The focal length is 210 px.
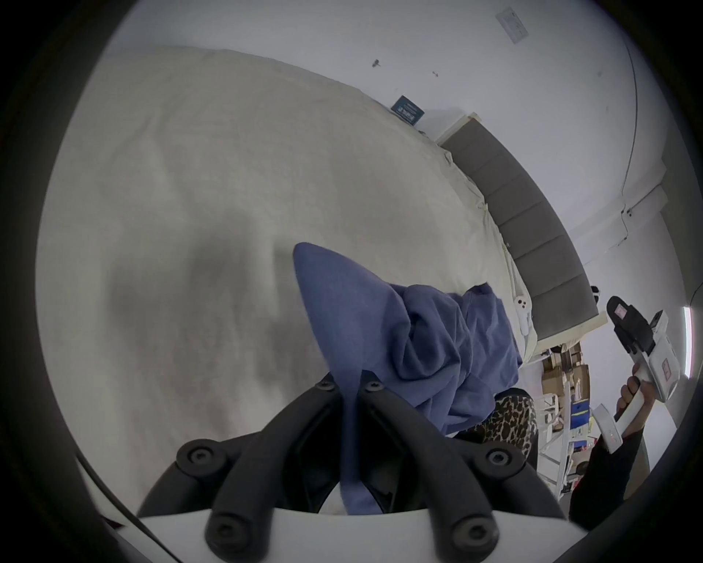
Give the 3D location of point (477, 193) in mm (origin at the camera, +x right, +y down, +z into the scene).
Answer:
(547, -386, 748)

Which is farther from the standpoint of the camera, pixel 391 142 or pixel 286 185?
pixel 391 142

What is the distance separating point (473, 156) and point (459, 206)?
554 millimetres

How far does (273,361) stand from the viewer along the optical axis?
0.450 feet

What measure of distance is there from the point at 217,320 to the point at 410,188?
1.349 feet

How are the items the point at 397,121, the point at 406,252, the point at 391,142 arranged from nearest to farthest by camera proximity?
1. the point at 406,252
2. the point at 391,142
3. the point at 397,121

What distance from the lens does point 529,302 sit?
0.55 metres

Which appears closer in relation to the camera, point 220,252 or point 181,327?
point 181,327

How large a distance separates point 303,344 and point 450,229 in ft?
1.38

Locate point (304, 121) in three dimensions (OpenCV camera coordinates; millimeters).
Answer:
(-81, -274, 280)

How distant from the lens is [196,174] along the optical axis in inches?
5.68

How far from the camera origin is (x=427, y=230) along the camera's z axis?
0.36 metres

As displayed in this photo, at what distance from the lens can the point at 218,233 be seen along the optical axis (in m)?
0.14

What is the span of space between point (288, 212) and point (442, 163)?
2.617ft

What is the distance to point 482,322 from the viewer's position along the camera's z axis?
270mm

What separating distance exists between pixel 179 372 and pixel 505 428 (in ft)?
1.69

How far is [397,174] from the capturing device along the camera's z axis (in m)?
0.38

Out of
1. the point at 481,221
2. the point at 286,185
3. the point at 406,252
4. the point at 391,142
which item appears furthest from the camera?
the point at 481,221

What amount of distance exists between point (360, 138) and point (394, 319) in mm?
397

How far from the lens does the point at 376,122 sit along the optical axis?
488 millimetres

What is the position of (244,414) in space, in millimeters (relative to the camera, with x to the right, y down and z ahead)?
(-73, 90, 109)

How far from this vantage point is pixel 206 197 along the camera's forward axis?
146mm

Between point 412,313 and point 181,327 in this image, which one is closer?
point 181,327
